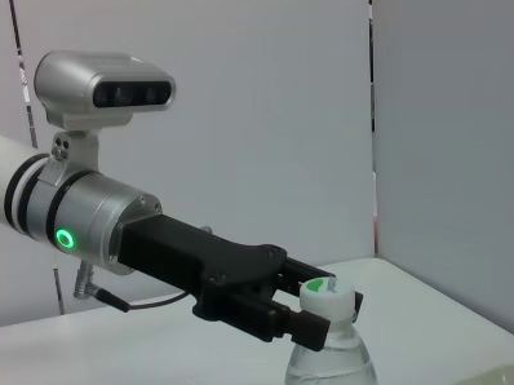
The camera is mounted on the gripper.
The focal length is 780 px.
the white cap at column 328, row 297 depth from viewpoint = 43.9 centimeters.
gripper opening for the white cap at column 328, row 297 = 3.1 centimeters.
